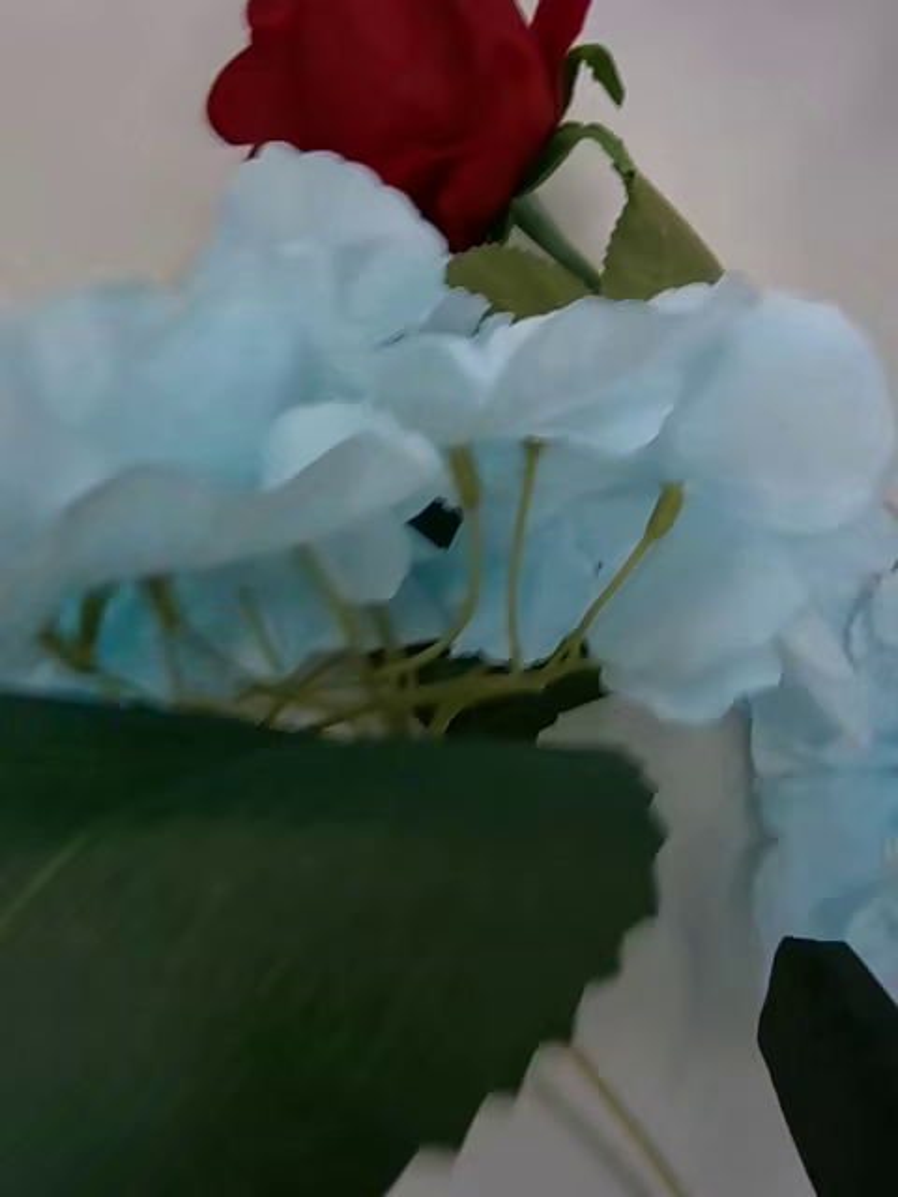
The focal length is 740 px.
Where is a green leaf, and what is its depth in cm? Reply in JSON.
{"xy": [522, 285], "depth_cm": 15.1}
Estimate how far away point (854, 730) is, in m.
0.16
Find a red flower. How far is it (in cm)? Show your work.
Pixel: (457, 109)
Endpoints: (249, 11), (549, 136)
Size in the image = sqrt((549 - 249)**2 + (136 - 11)**2) = 325 px
Actual size ~ 6.3 cm
Depth = focal length * actual size / size in the image = 740 * 6.3 / 325 = 14.3 cm
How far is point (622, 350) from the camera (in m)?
0.09
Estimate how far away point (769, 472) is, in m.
0.10
